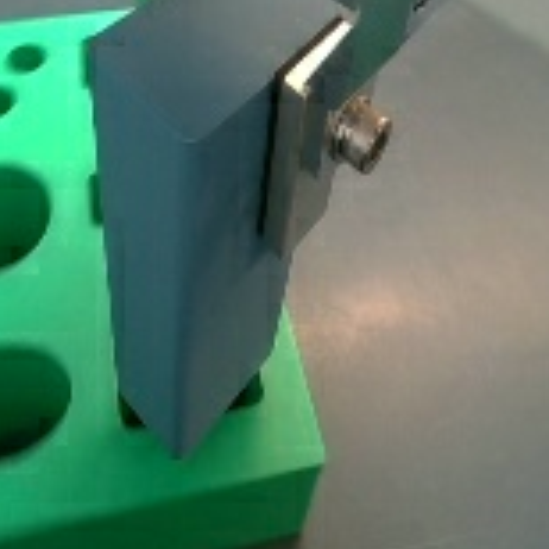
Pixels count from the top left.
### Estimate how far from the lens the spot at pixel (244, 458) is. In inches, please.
7.6 in.

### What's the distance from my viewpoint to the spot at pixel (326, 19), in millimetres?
123 mm.

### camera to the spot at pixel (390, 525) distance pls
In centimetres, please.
24.2 cm.

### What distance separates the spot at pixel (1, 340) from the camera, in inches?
8.0 in.

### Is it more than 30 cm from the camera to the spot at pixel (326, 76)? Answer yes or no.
No.

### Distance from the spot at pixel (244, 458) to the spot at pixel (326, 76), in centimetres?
11.2 cm.

